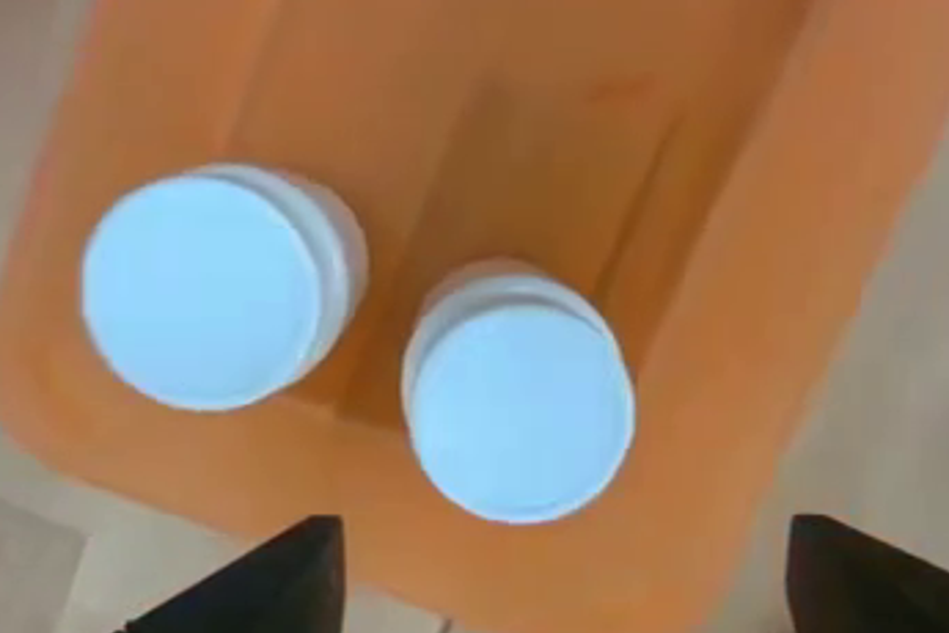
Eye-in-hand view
Would reaching the pill bottles @ (515, 408) require the gripper fingertips to move farther than 70 millimeters in a straight line? Write 1 for yes and 0 for no. -> 0
Are my jaws positioned on the left of the basket @ (785, 249)? Write 1 for yes and 0 for no. -> 1
Tell me: is the basket @ (785, 249) closer to or farther from the camera than the pill bottles @ (515, 408)? -> Farther
If someone slid the pill bottles @ (515, 408) over to the basket @ (785, 249), would it travel up or down in the frame? -> Up
